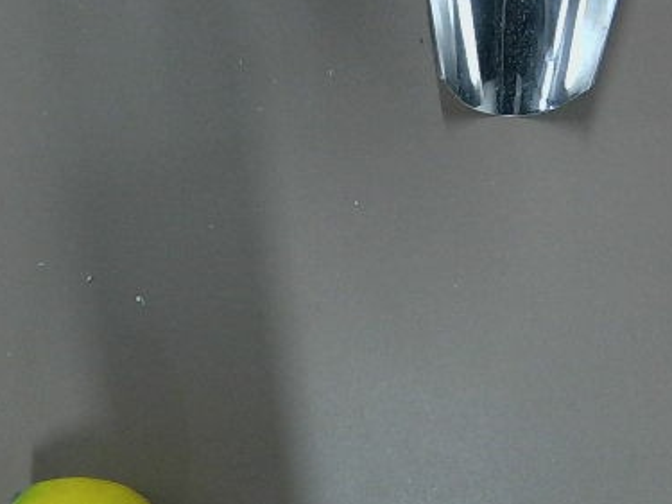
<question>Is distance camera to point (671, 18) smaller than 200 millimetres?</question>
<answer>no</answer>
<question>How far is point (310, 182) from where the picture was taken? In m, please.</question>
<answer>0.396 metres</answer>
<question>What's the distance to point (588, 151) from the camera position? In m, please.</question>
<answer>0.383 metres</answer>
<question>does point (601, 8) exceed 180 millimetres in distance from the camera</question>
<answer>yes</answer>
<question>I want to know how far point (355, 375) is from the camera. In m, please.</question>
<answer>0.400 metres</answer>
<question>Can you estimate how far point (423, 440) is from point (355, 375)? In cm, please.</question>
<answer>4.4 centimetres</answer>
